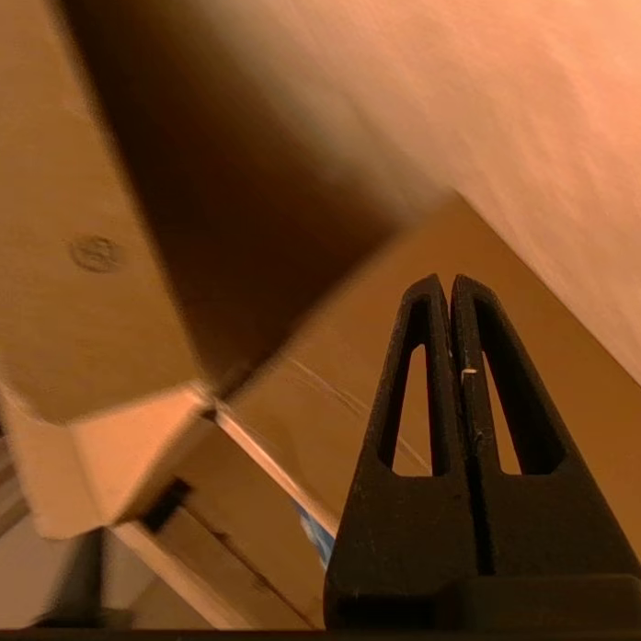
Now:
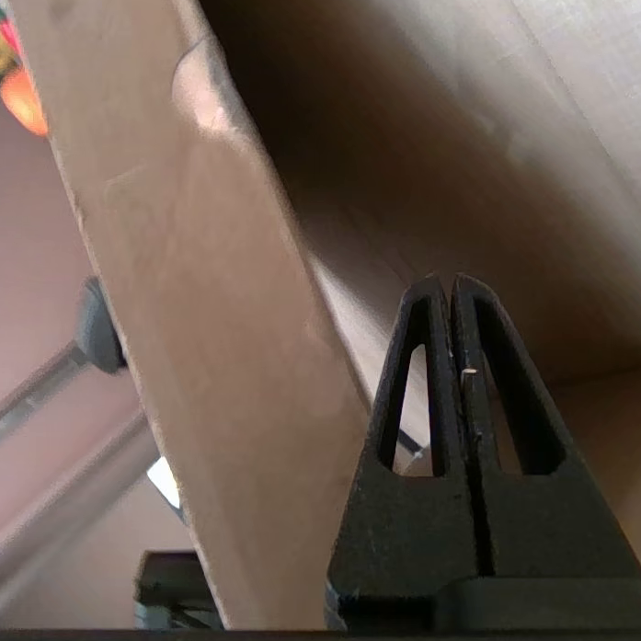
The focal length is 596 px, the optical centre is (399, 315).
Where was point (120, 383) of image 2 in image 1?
out of view
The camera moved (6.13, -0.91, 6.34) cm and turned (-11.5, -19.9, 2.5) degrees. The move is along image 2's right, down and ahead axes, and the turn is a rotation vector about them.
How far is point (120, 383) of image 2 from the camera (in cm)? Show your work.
Same point in image 1: out of view, so can't triangulate
Depth by eye ≈ 100.7 cm
